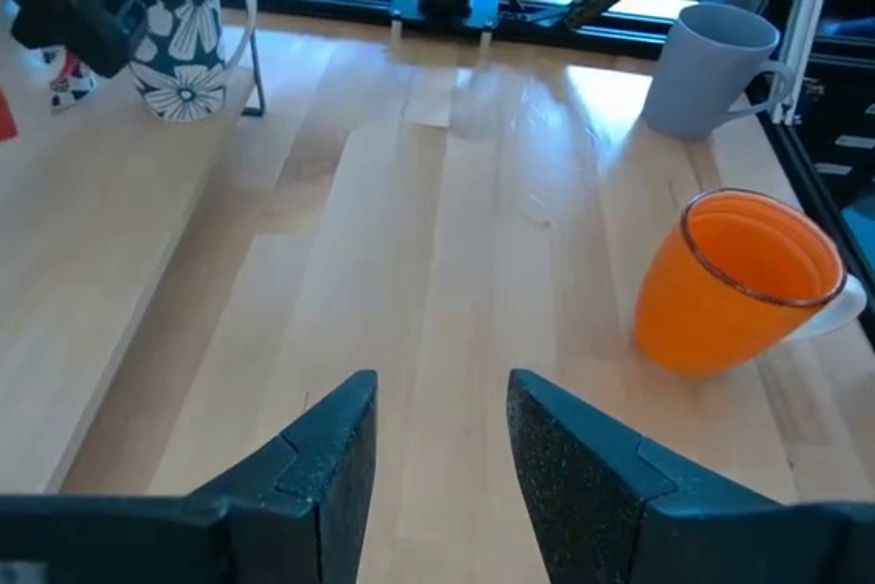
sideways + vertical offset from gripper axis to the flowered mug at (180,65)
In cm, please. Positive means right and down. (-16.6, -8.5)
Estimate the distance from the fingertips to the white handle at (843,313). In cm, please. 32.1
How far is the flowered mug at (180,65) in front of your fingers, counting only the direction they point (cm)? 32.0
